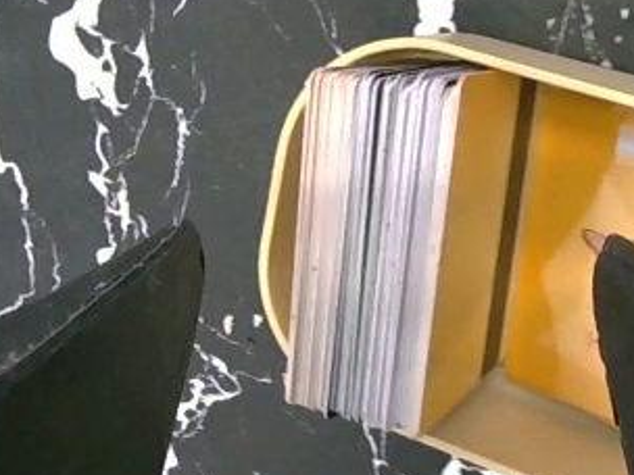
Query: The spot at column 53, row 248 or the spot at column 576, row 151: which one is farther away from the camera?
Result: the spot at column 53, row 248
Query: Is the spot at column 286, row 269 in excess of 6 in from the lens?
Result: yes
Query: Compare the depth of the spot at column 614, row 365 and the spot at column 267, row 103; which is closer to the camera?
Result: the spot at column 614, row 365
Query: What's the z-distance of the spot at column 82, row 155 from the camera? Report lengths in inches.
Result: 11.6 in
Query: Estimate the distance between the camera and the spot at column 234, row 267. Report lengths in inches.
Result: 11.0 in
